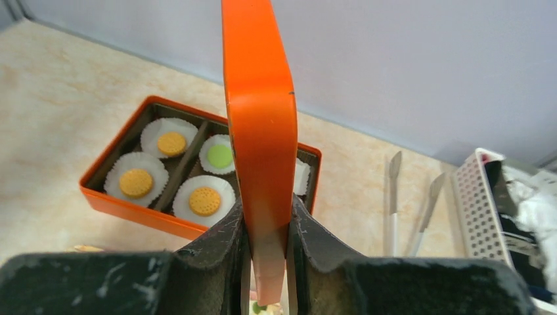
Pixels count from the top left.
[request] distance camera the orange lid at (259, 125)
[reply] 0.067 m
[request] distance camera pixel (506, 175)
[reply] 0.534 m
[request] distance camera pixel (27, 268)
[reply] 0.032 m
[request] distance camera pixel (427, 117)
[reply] 0.594 m
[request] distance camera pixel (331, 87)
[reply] 0.592 m
